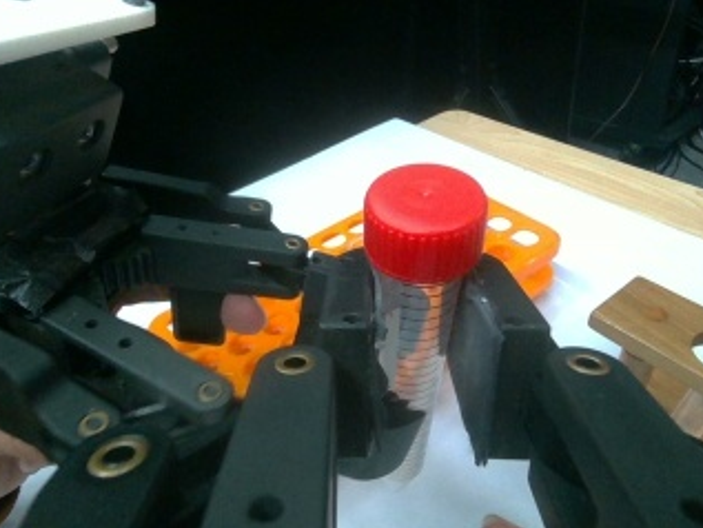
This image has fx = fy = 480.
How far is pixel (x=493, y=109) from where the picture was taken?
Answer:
152.3 cm
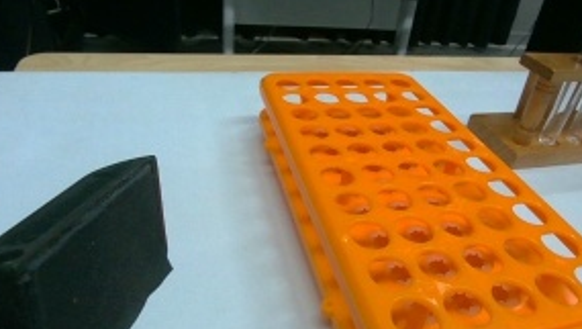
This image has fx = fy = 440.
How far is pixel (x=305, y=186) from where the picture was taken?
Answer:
22.8 cm
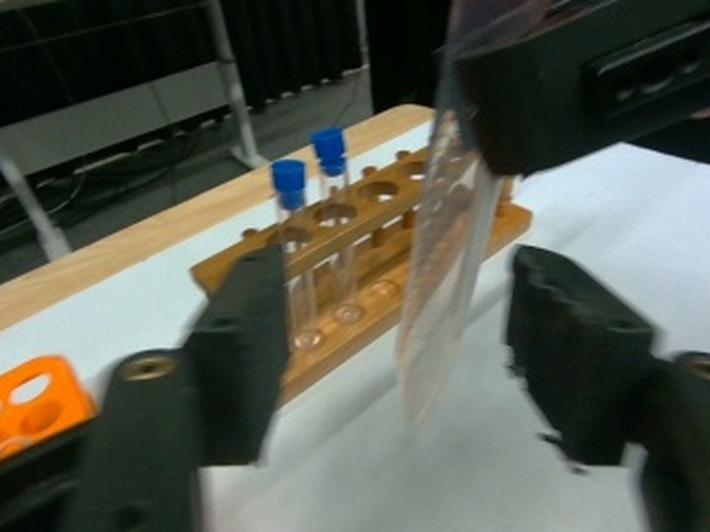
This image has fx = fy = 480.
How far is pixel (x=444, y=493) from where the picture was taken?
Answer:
21.7 cm
